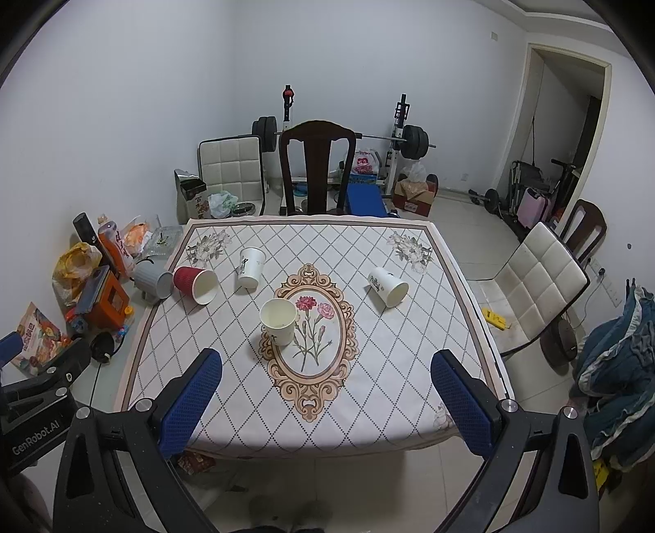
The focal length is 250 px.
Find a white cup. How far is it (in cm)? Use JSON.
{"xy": [387, 285], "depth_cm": 57.1}
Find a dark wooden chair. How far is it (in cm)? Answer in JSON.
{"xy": [317, 164], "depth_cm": 127.9}
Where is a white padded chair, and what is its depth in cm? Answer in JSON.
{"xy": [540, 283], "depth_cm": 81.1}
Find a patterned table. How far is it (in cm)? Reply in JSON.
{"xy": [230, 394], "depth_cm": 43.1}
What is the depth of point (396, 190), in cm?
221.5
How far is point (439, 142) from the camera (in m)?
2.170
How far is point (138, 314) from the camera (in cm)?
53.7
